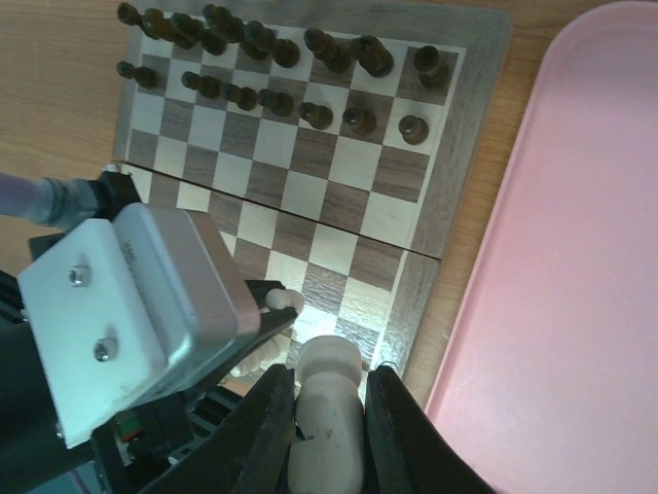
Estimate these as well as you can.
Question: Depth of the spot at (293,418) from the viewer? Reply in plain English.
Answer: From the lens, the spot at (293,418) is about 0.090 m away.

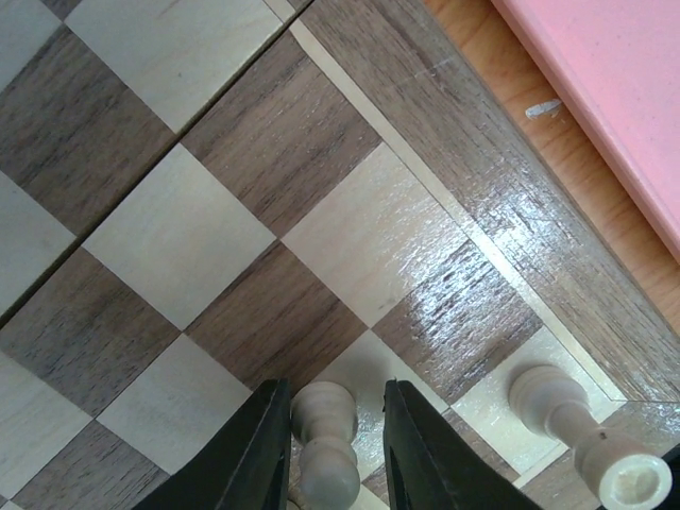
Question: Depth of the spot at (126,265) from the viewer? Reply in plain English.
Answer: From the lens, the spot at (126,265) is about 0.089 m away.

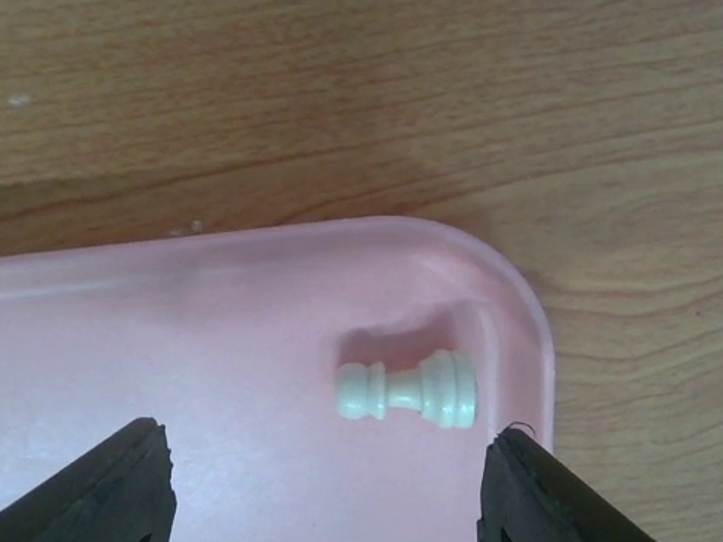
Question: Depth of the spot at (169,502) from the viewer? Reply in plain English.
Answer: From the lens, the spot at (169,502) is about 0.094 m away.

